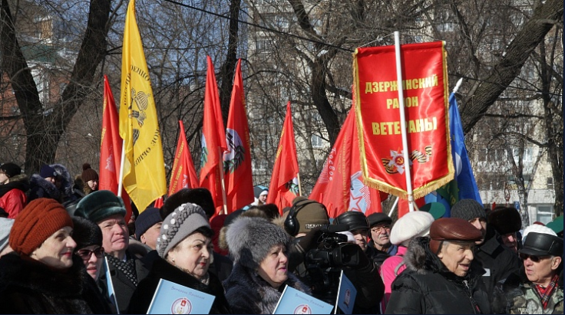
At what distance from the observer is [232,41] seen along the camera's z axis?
44.9ft

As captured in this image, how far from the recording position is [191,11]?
13438 mm

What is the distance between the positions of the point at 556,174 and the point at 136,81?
13596 mm

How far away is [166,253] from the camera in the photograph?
3.88 meters

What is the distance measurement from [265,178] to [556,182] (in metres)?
7.05

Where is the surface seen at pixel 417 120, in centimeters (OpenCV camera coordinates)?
(121, -33, 734)

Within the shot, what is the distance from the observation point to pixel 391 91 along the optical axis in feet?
24.5

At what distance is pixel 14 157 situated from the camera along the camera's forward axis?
13.4m

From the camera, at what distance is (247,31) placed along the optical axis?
1395cm

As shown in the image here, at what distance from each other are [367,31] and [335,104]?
2.23 m

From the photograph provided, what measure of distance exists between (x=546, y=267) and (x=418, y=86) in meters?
3.14

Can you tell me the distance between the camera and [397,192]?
7.32 m

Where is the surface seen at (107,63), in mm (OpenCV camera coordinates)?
(-3198, -1721, 14969)

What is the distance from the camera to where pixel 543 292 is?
4.50 meters

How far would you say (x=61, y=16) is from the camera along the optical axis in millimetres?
12984

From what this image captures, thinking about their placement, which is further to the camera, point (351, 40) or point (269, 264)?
point (351, 40)

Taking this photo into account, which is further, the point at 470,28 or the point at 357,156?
the point at 470,28

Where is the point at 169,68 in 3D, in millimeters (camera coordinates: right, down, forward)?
(-1883, -1481, 13656)

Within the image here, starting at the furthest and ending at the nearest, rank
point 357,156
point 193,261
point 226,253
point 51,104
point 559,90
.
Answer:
point 559,90 → point 51,104 → point 357,156 → point 226,253 → point 193,261

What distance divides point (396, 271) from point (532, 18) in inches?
398

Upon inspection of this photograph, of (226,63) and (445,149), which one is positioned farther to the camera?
(226,63)

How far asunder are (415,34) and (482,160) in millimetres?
9690

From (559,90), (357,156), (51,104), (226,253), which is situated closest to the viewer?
(226,253)
